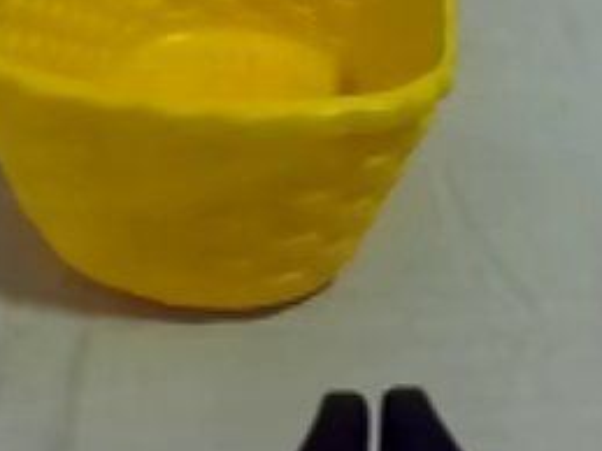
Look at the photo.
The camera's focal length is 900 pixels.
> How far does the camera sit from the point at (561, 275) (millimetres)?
about 398 mm
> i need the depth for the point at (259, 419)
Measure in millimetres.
about 334 mm
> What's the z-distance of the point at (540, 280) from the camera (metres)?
about 0.395 m
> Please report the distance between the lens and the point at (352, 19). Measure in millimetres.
about 487 mm
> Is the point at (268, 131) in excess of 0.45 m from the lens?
no
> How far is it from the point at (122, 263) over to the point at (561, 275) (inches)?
about 7.7 in
